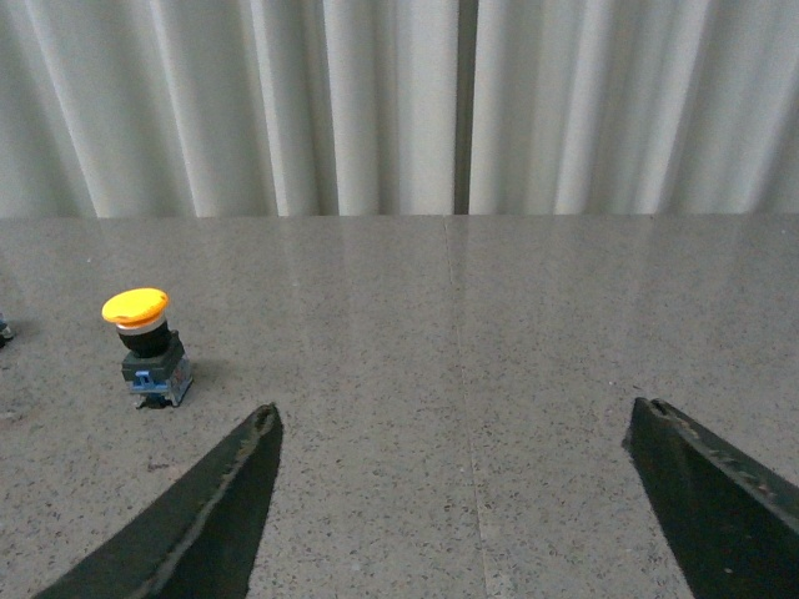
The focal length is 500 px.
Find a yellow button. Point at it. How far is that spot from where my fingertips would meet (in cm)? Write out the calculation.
Where the fingertips would meet: at (439, 416), depth: about 10.0 cm
Yellow button: at (137, 306), depth: about 30.9 cm
Forward = object depth - fingertip depth = 30.9 - 10.0 = 20.9 cm
Right of the fingertips: about -17.2 cm
Down from the fingertips: about -2.2 cm
Distance = sqrt(forward^2 + right^2 + down^2) = sqrt(20.9^2 + (-17.2)^2 + (-2.2)^2) = 27.2 cm
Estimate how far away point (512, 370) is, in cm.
37.1
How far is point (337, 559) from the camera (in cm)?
24.5
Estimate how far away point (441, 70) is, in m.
0.590
